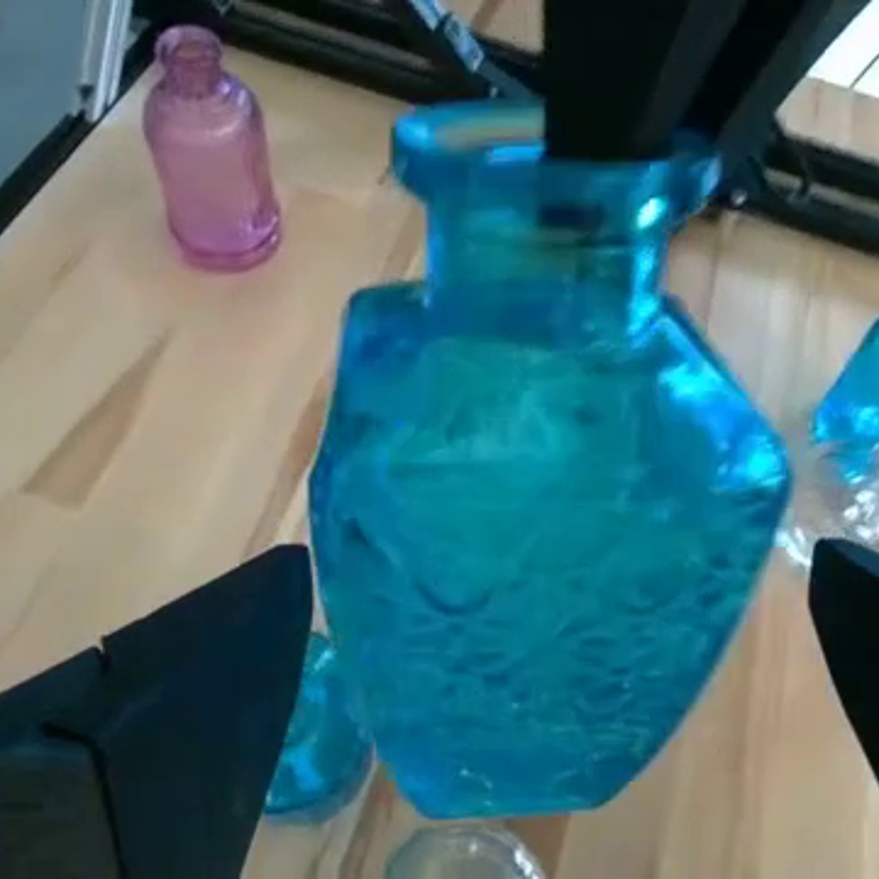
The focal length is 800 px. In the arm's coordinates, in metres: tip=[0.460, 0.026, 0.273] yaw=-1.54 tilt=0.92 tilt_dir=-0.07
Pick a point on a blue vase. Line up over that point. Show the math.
Blue vase: pixel (553, 472)
Where the gripper would land: (566, 573)
Gap right in the picture ≈ -0.007 m
Gap up in the picture ≈ 0.002 m
Picture right, in the arm's axes = (cos(yaw), sin(yaw)) = (cos(-1.54), sin(-1.54)) = (0.031, -1.000)
Picture up, in the arm's axes = (-sin(yaw), cos(yaw)) = (1.000, 0.031)
Move = gap right × picture right + gap up × picture up = -0.007 × (0.031, -1.000) + 0.002 × (1.000, 0.031) = (0.002, 0.007) m
New position = tip + move = (0.460, 0.026) + (0.002, 0.007) = (0.462, 0.033) m
Distance to move = √(0.002² + 0.007²) = 0.007 m
Lined up before the move (within 0.02 m)? 0.007 < 0.02, so yes
